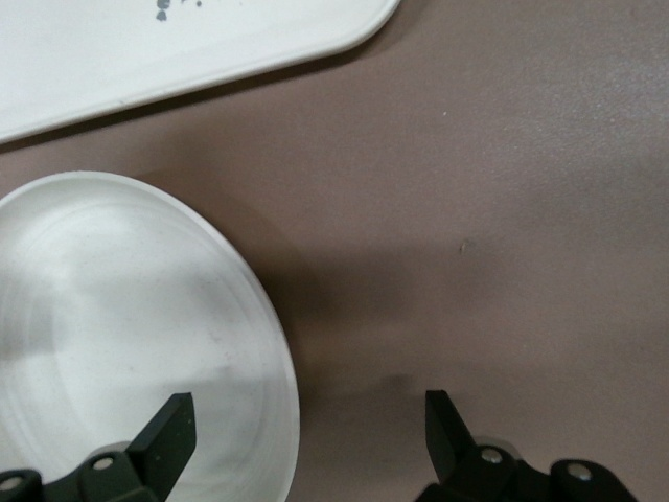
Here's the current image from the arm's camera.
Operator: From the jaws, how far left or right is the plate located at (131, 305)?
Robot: left by 9.1 cm
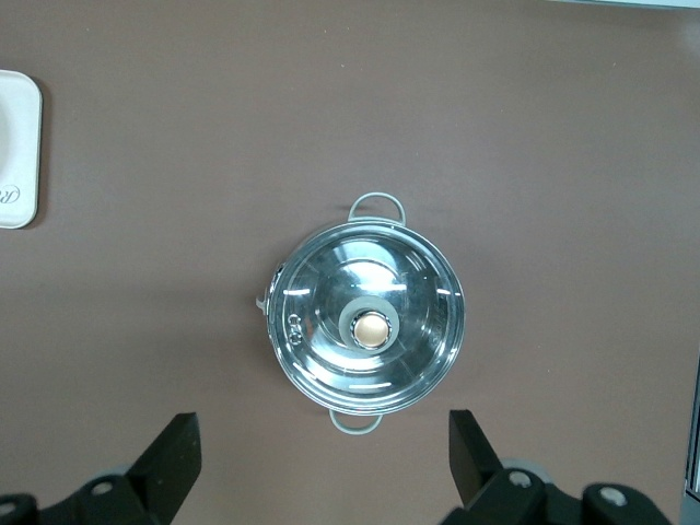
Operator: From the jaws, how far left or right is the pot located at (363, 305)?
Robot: right by 2.6 cm
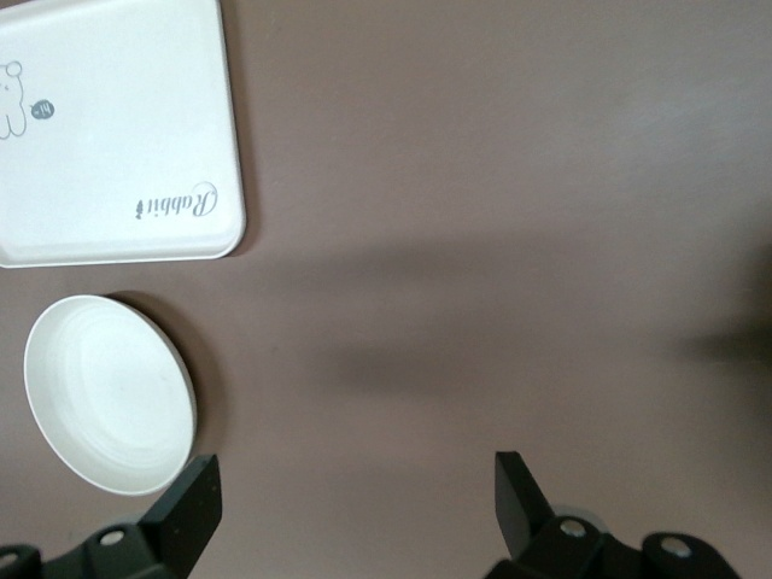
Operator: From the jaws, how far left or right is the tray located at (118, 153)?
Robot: left by 21.8 cm
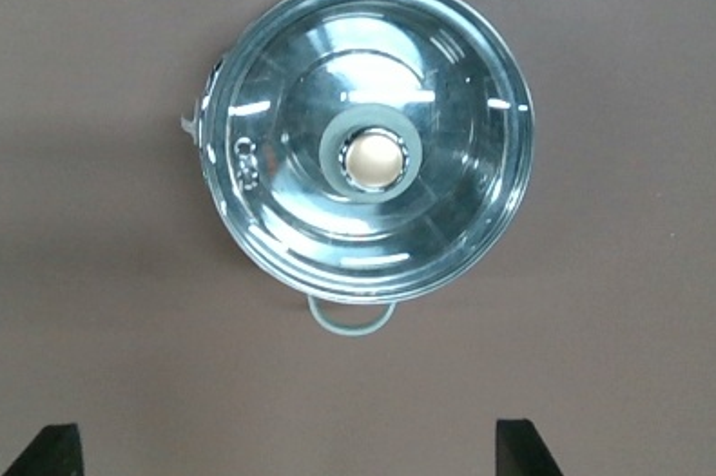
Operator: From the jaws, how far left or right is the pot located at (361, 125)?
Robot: right by 3.1 cm
